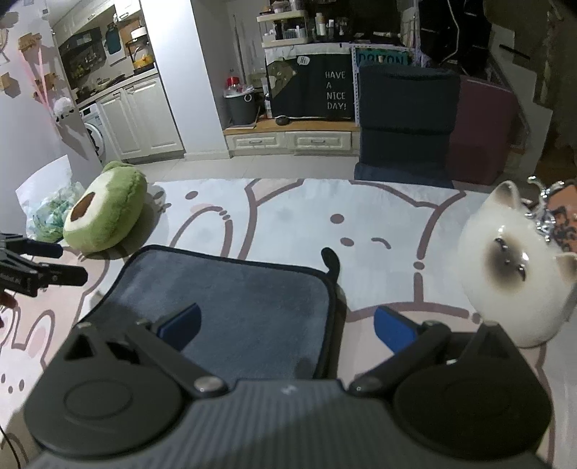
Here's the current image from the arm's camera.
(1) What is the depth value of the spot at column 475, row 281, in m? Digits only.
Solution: 0.231
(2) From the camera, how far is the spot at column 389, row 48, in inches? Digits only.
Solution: 50.7
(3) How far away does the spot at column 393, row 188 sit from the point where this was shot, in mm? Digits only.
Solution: 403
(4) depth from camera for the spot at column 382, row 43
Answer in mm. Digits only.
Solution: 1406
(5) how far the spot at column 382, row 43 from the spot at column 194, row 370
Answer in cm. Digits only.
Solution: 209.6
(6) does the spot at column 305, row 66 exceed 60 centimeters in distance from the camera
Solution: Yes.
